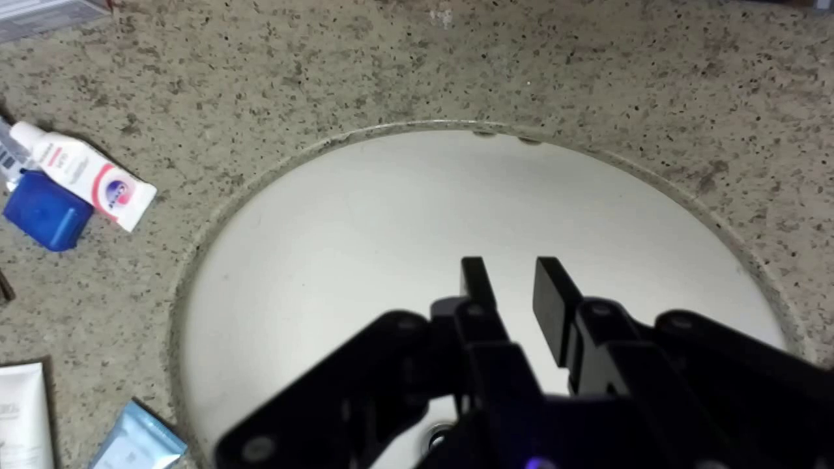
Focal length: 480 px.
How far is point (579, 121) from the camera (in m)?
0.30
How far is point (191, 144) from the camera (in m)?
0.33
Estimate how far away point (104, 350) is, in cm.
34.7
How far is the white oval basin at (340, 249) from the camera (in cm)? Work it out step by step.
Real span ~ 35.2 cm
Opposite edges: (186, 315), (701, 224)
Span in the image = sqrt((701 - 186)**2 + (315 - 224)**2) = 523 px
Distance from the camera = focal length * real span / span in the image = 480 * 35.2 / 523 = 32.3 cm
